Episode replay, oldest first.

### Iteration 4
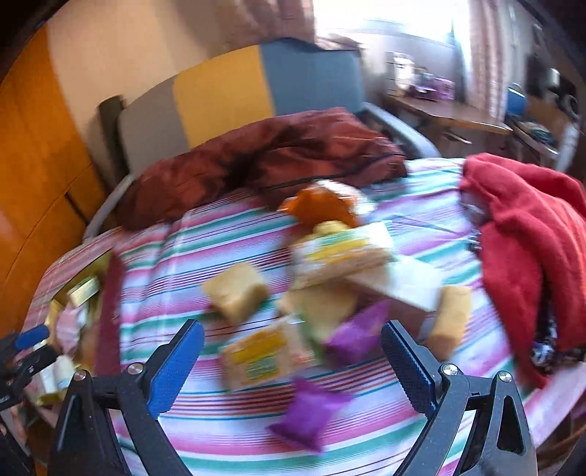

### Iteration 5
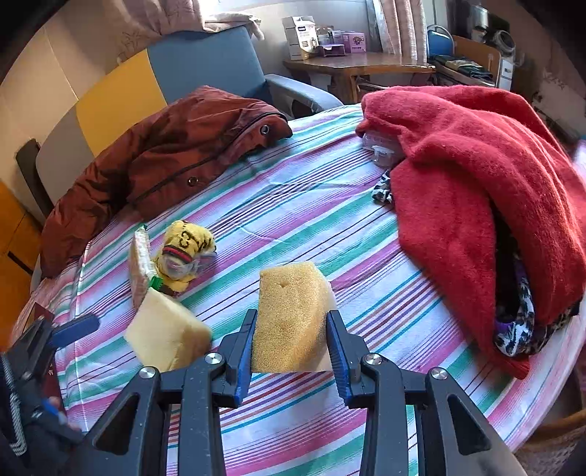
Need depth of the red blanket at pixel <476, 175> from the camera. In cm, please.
roughly 12 centimeters
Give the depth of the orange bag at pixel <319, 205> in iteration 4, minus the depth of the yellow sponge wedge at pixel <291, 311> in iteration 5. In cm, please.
19 centimeters
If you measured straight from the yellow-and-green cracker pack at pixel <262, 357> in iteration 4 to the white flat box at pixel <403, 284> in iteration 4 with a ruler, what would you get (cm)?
roughly 14 centimeters
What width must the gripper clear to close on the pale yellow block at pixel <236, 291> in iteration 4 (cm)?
roughly 6 centimeters
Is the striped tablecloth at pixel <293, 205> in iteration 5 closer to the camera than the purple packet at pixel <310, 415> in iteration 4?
no
